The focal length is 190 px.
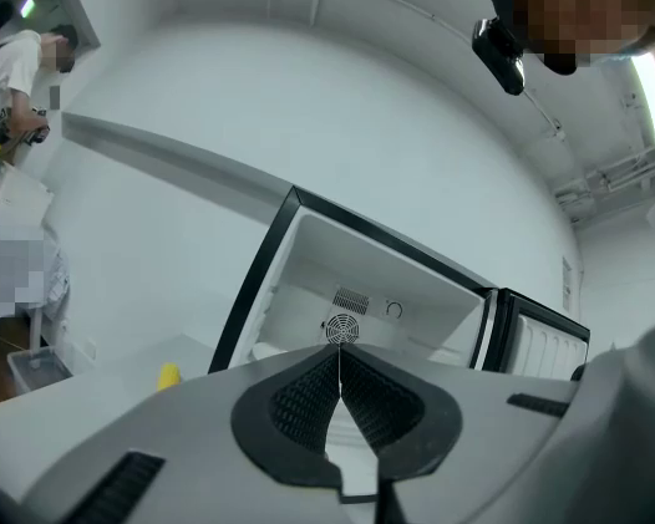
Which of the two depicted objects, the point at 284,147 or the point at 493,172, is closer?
the point at 284,147

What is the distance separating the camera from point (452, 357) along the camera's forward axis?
0.301 meters

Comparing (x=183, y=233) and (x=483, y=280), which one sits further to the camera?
(x=483, y=280)

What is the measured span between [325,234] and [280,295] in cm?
20.8

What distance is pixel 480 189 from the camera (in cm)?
90.4

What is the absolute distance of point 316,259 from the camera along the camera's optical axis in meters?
0.423

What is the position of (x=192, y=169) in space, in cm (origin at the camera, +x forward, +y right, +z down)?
(75.5, -66.4, -44.2)

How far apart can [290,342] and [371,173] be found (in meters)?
0.719

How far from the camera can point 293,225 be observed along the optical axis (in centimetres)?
23.6

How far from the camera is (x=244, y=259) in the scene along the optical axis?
29.92 inches

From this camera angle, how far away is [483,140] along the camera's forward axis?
3.378ft

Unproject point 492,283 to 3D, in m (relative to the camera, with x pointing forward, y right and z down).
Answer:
(0.821, 0.898, 0.124)

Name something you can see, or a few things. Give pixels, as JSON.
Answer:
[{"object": "person", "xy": [1, 95]}]

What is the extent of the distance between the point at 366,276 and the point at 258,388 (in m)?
0.355

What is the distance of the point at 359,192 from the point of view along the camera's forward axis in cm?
72.9

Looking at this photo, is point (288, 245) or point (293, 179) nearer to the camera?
point (288, 245)

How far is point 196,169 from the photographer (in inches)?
29.88

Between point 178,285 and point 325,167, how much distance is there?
79.3 cm
